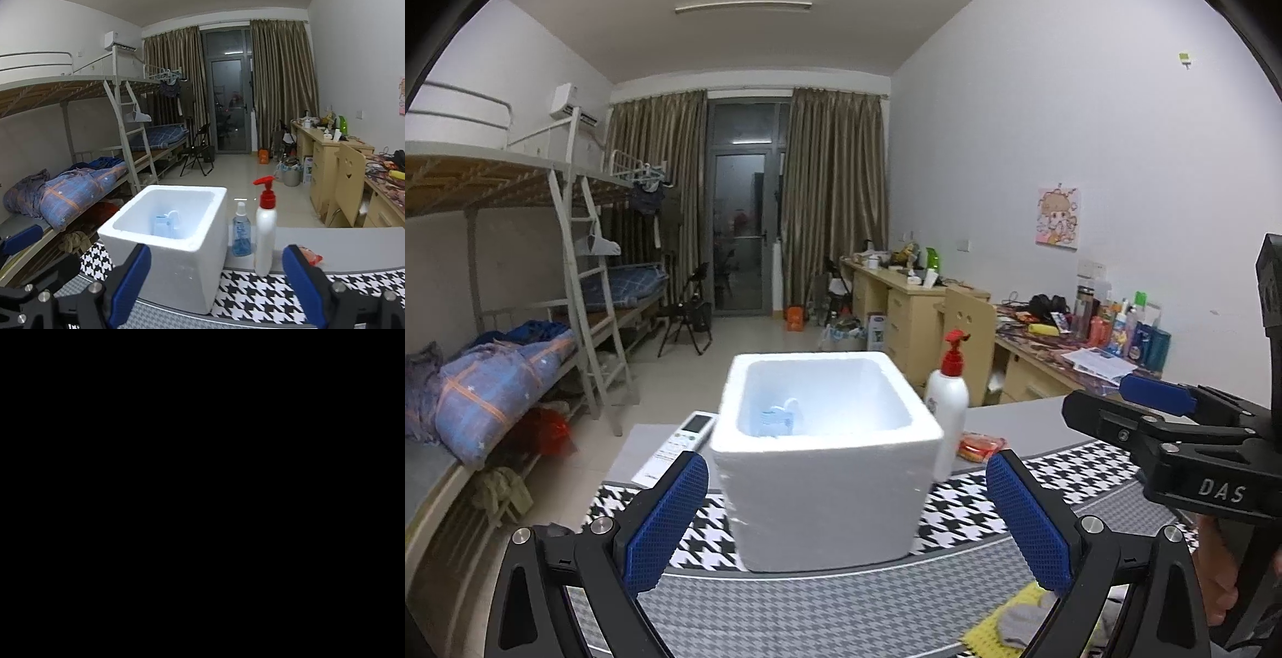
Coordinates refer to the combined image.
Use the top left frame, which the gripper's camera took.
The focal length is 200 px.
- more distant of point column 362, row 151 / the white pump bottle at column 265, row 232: point column 362, row 151
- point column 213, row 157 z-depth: 3.61 m
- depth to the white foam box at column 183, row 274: 0.23 m
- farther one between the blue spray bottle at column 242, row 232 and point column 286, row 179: point column 286, row 179
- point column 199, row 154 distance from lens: 3.41 m
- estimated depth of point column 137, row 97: 3.70 m
